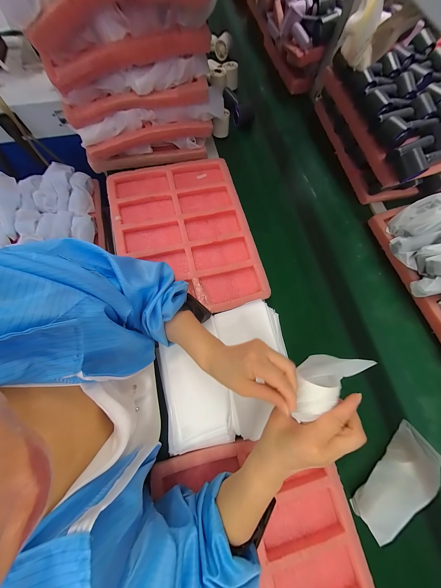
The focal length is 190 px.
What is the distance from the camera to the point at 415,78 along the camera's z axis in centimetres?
52.4

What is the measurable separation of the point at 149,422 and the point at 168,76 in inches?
27.26

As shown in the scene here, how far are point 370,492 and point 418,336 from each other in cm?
41.4

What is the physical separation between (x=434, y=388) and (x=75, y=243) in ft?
2.860

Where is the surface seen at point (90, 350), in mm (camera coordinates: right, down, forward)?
(-146, 63, 215)

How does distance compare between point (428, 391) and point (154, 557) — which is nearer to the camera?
point (154, 557)

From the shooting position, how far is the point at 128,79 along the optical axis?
15.87 inches

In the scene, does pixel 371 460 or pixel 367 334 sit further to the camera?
pixel 367 334

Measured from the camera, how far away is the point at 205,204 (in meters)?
0.532

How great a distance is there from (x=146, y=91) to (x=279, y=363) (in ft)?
2.029

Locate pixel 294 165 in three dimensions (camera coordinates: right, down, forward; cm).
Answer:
(29.2, -50.6, 75.3)

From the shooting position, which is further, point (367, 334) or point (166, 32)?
point (367, 334)

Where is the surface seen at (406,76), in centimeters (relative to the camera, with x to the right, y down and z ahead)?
(51.1, -59.8, 52.5)

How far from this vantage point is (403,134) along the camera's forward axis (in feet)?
1.531

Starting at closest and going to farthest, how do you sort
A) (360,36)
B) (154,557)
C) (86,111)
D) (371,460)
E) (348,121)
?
(360,36), (154,557), (371,460), (86,111), (348,121)

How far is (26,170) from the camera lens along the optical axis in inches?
27.76

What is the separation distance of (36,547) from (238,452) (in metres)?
0.295

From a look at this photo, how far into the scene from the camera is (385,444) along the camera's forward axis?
1.311ft

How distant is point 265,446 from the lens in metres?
0.253

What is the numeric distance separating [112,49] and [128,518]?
720mm

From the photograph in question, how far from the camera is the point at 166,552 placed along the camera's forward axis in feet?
0.689

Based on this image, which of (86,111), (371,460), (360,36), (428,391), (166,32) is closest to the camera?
(360,36)

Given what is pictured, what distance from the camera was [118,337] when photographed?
247 millimetres
